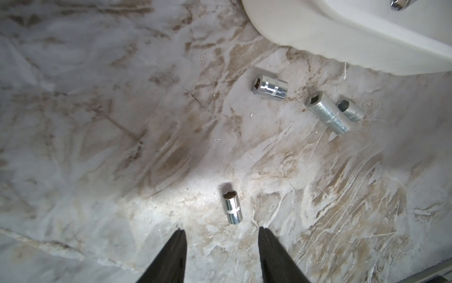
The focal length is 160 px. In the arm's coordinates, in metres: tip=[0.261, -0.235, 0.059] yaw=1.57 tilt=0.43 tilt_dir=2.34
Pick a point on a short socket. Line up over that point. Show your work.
Short socket: at (229, 197)
Going straight down, the gripper lands at: (207, 199)
Offset right in the picture ~ 0.017 m
Offset up in the picture ~ 0.003 m
Picture right, in the arm's axes = (cos(yaw), sin(yaw)) = (cos(1.57), sin(1.57)) = (0.001, 1.000)
Picture up, in the arm's axes = (-sin(yaw), cos(yaw)) = (-1.000, 0.001)
Move = offset right * picture right + offset up * picture up = 0.017 * (0.001, 1.000) + 0.003 * (-1.000, 0.001) = (-0.003, 0.017) m
Goal = tip + move = (0.261, -0.235) + (-0.003, 0.017) = (0.258, -0.218) m
Distance to move = sqrt((-0.003)**2 + 0.017**2) = 0.017 m
Already lined up (within 0.02 m)? 0.017 < 0.02, so yes
